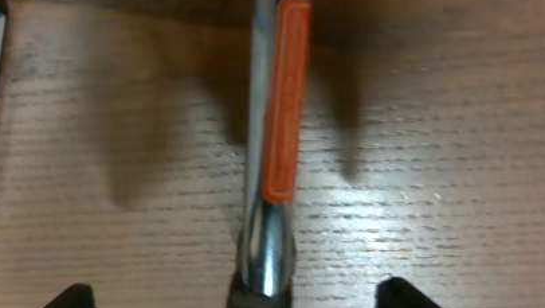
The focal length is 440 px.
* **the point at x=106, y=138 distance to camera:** 10.9 centimeters
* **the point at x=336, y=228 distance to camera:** 12.2 centimeters
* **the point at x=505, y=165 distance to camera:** 11.2 centimeters
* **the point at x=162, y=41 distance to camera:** 9.7 centimeters
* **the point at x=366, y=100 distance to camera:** 10.4 centimeters
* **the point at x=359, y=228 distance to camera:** 12.1 centimeters
